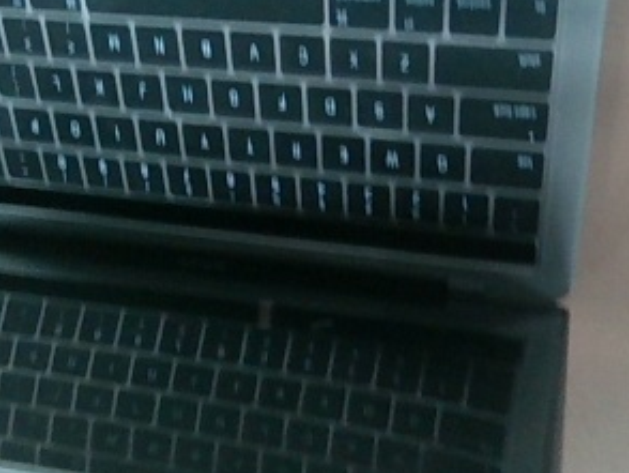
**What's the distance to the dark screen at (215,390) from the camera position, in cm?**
26.1 cm.

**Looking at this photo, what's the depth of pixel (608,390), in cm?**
33.6 cm.

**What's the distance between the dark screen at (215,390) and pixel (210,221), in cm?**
10.3 cm.

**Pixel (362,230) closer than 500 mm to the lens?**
Yes.

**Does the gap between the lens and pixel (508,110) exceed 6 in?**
Yes.

